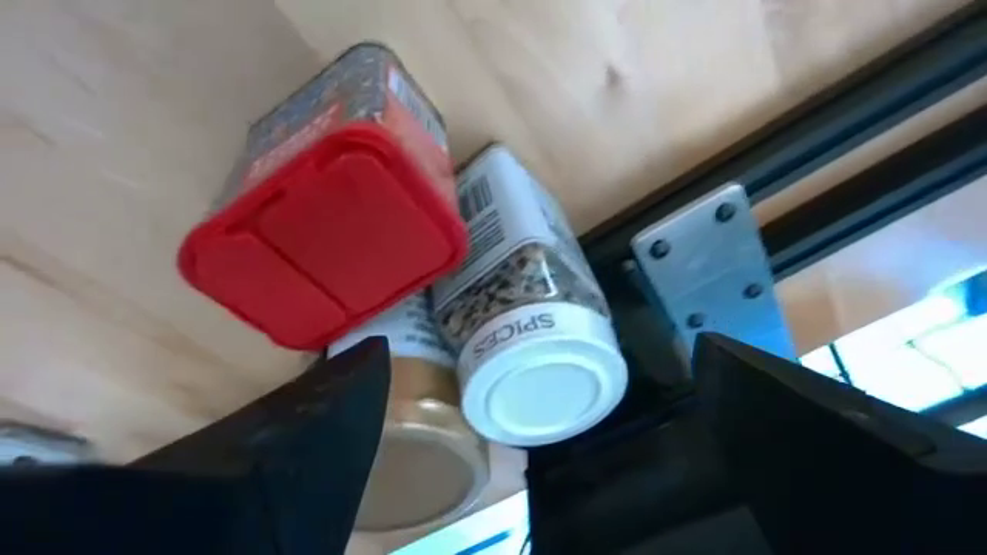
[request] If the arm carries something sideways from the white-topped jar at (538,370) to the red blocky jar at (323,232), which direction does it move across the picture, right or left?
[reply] Left.
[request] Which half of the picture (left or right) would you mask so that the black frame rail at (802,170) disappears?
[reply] Right.
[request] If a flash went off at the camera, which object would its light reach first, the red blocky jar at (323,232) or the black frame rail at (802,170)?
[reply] The red blocky jar.
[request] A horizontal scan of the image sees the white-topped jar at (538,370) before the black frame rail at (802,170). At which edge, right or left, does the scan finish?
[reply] Right.
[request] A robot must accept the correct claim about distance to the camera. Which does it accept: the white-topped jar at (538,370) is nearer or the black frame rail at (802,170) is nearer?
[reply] The white-topped jar is nearer.
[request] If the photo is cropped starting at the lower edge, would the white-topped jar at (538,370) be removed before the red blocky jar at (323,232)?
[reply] Yes.
